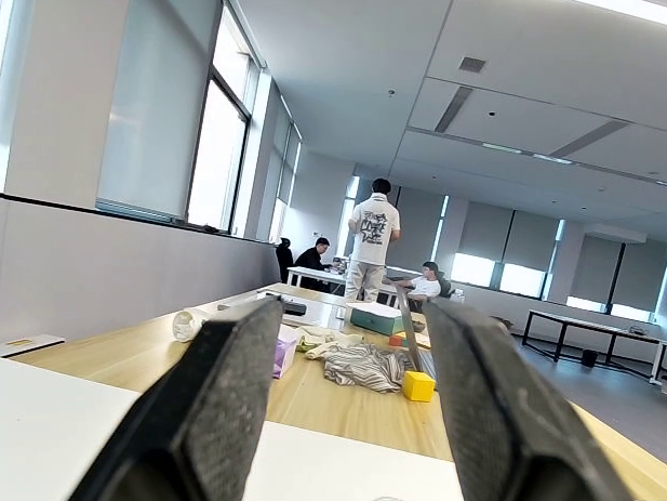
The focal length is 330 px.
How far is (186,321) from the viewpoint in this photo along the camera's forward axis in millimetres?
726

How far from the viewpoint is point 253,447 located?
0.252 ft

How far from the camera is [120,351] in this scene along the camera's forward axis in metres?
0.59

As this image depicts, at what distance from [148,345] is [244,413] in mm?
677

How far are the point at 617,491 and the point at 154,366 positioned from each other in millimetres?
649

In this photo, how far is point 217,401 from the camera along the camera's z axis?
6.1cm

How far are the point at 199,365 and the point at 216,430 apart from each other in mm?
12

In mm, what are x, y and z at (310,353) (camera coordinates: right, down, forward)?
(-52, 238, 743)

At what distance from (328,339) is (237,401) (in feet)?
2.63

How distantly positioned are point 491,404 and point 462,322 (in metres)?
0.02

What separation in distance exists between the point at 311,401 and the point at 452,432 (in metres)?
0.52

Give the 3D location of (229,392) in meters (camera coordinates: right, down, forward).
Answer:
(-0.021, 0.028, 0.065)

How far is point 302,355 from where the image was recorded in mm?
755

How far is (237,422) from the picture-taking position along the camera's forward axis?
6.8 cm

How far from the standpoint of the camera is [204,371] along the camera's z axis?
6.0cm

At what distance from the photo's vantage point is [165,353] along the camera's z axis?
24.50 inches

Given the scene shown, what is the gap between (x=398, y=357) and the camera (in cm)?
77.5

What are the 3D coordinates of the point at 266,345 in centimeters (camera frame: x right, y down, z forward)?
(-1.8, 2.5, 8.6)
